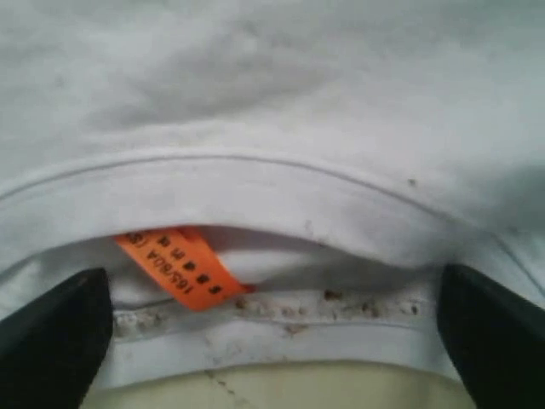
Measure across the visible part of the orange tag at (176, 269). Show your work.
Real span ~ 1.7 cm
Edges: (161, 285), (204, 241)
Apparent span = sqrt((204 - 161)**2 + (285 - 241)**2) = 62 px
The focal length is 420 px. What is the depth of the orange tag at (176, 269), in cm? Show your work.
Depth = focal length * real span / apparent span = 420 * 1.7 / 62 = 11.5 cm
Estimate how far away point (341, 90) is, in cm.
11.4
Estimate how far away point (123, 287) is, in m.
0.122
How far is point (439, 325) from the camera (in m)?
0.120
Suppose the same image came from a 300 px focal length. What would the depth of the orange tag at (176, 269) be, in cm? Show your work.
Depth = focal length * real span / apparent span = 300 * 1.7 / 62 = 8.2 cm
